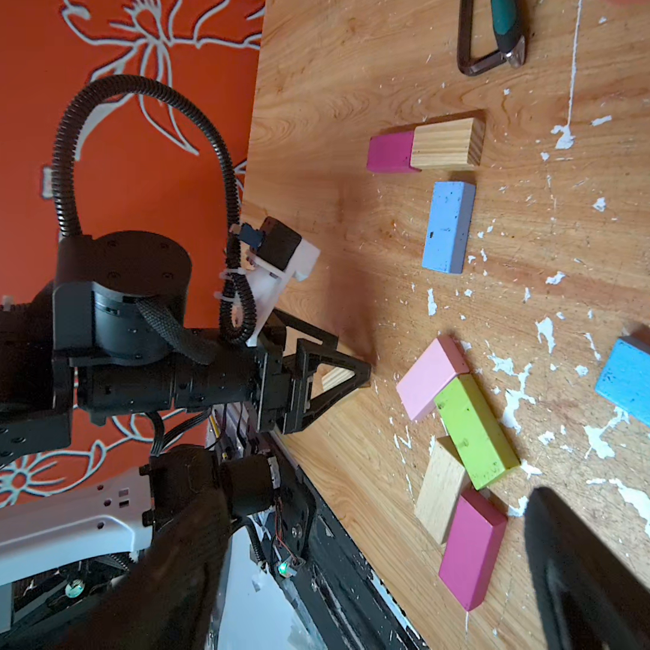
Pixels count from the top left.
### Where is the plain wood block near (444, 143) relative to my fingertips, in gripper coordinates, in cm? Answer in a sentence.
Move 4.6 centimeters to the right, 4.1 centimeters up and 24.5 centimeters forward.

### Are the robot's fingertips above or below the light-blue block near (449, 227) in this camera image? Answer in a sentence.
The robot's fingertips appear below the light-blue block near (449, 227) in the camera image.

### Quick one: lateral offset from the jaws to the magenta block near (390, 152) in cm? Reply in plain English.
Roughly 0.7 centimeters to the right for the magenta block near (390, 152).

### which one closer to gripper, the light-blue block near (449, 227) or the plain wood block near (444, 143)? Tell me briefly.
The light-blue block — that one's closer.

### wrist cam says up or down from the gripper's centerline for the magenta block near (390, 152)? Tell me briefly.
Go up to aim at the magenta block near (390, 152).

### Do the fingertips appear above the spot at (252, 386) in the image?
No.

